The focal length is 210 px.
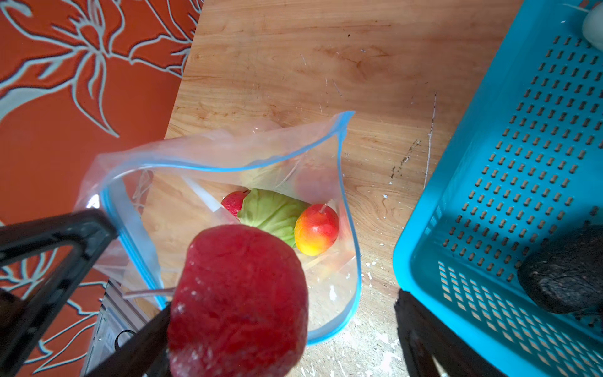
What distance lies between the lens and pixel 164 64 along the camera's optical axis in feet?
1.737

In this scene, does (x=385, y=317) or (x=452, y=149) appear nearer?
(x=452, y=149)

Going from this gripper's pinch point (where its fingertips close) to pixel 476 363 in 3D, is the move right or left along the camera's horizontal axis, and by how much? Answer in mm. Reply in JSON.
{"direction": "right", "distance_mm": 51}

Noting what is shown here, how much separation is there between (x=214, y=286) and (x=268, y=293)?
18mm

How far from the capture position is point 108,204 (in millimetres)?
105

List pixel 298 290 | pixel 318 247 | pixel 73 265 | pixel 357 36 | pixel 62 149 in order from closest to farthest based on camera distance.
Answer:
pixel 298 290 < pixel 73 265 < pixel 318 247 < pixel 357 36 < pixel 62 149

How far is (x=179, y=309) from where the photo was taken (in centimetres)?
7.0

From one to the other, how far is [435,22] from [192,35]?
1.871 feet

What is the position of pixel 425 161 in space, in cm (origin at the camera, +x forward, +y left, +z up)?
(27.7, -17.3, 2.6)

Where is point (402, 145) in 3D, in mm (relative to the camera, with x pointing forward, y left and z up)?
(292, -149, 47)

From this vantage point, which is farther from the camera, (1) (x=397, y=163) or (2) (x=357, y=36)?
(2) (x=357, y=36)

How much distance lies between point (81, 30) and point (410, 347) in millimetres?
637

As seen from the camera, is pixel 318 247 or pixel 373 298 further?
pixel 373 298

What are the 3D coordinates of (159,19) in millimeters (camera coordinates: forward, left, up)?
(498, 317, 360)

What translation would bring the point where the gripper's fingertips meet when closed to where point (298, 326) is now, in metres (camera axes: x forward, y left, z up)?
(-0.021, -0.002, 0.004)

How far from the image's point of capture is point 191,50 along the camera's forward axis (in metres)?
0.520

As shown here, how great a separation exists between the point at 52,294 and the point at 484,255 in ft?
1.166

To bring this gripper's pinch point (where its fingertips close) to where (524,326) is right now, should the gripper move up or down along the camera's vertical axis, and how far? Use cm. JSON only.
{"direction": "down", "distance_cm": 6.4}

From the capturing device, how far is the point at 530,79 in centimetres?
24.1

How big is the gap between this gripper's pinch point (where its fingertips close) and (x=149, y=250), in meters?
0.090

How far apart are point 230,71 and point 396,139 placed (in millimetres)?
362

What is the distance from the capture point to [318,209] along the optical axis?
23.5 centimetres

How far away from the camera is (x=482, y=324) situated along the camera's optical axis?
0.161 metres

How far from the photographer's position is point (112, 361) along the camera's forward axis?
6.0 cm

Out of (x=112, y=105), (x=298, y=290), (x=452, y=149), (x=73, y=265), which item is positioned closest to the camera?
(x=298, y=290)

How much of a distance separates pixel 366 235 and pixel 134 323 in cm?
54.8

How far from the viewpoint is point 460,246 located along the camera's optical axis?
0.813ft
